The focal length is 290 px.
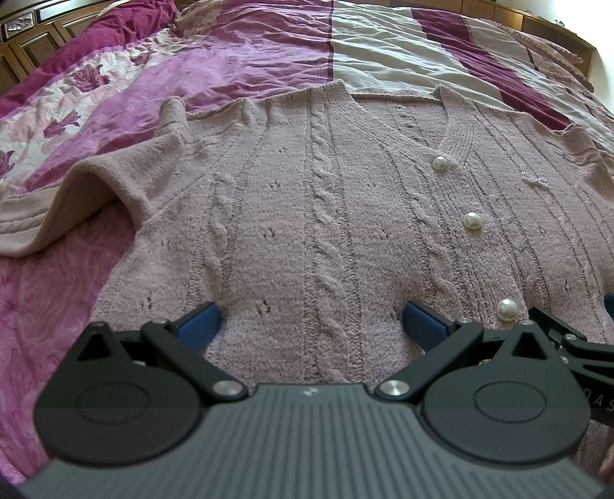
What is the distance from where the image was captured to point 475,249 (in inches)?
6.25

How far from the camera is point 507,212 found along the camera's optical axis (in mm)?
182

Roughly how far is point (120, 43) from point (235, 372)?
1.005m

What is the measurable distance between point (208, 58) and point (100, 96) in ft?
0.844

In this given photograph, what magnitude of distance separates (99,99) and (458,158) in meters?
0.644

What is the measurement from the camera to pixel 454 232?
170 mm

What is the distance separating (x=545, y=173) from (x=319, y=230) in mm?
252

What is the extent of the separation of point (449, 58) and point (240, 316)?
0.622 meters

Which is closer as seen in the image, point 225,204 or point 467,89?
point 225,204

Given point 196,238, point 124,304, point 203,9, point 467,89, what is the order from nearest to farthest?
point 124,304, point 196,238, point 467,89, point 203,9

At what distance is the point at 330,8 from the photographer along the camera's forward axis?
2.352 ft

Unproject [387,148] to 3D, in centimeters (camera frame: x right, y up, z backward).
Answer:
(6.6, 7.5, -23.4)

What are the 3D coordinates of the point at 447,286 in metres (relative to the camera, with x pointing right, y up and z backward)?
(0.076, -0.029, -0.145)

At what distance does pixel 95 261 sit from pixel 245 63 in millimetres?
434

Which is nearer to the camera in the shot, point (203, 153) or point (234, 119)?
point (203, 153)

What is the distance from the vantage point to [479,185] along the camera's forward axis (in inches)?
8.05

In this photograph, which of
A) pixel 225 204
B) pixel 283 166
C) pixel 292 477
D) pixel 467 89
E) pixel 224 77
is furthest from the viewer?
pixel 224 77

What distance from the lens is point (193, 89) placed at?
355 mm

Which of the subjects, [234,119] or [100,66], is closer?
[234,119]

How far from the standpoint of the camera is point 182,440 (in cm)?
3.9

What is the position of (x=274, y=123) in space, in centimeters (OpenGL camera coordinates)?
(-3.7, 11.5, -27.5)

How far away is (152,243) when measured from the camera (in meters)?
0.162

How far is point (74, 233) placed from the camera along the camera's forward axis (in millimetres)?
171
